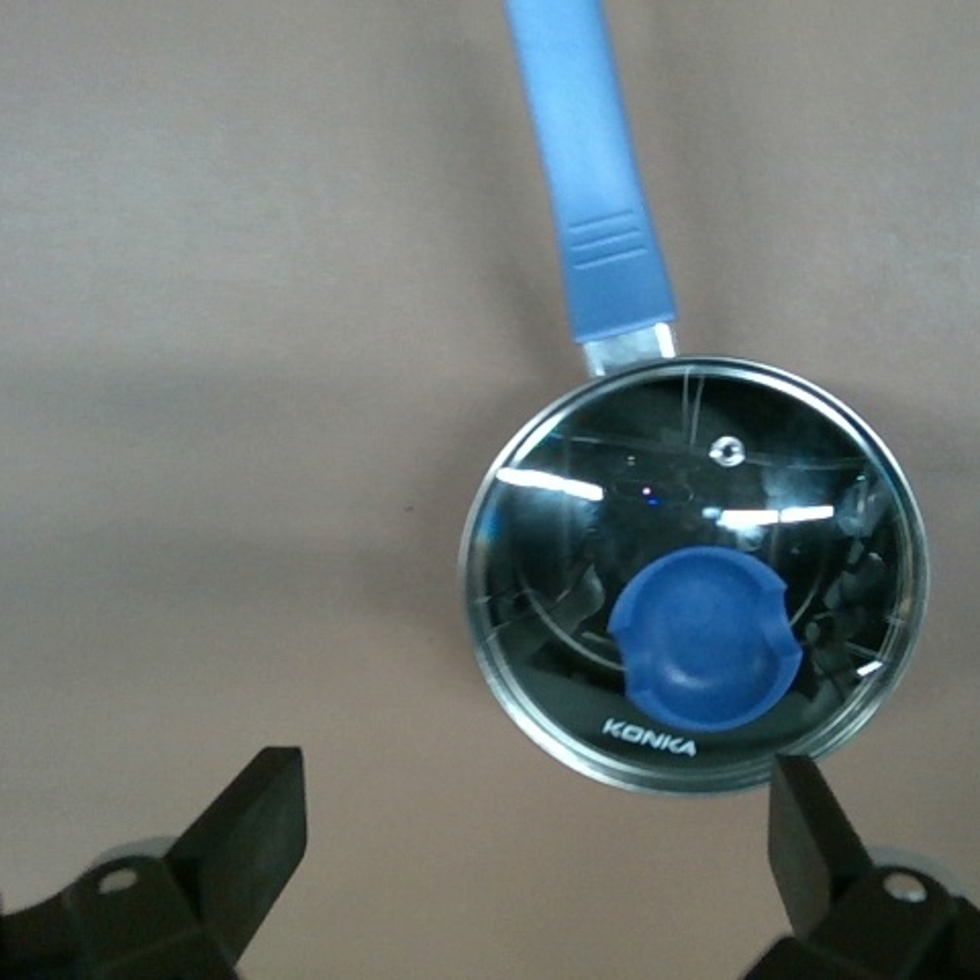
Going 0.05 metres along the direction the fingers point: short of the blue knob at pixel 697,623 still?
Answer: yes
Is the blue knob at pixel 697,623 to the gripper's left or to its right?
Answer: right
